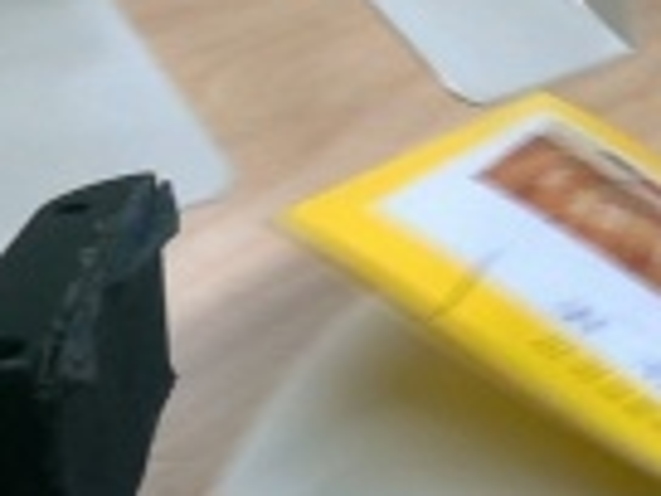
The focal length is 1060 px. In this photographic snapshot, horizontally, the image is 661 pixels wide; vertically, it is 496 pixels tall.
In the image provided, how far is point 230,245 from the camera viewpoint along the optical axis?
0.268 meters

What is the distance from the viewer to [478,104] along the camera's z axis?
0.331 m

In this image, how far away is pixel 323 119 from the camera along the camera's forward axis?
307 mm

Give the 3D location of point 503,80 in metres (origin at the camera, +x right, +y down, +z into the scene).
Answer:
(0.056, -0.054, 0.341)

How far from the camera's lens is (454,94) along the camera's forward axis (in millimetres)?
332

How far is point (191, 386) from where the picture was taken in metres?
0.240

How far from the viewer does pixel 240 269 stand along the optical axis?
264mm

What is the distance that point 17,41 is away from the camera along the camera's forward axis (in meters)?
0.286

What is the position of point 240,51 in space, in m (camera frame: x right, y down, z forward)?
(-0.026, -0.058, 0.313)

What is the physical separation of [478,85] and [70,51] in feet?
0.414

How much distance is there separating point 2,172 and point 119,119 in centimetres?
3.7

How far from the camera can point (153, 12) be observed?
1.026ft

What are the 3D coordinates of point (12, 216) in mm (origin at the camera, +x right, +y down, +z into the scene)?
(-74, -7, 251)

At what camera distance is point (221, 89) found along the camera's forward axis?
301 millimetres
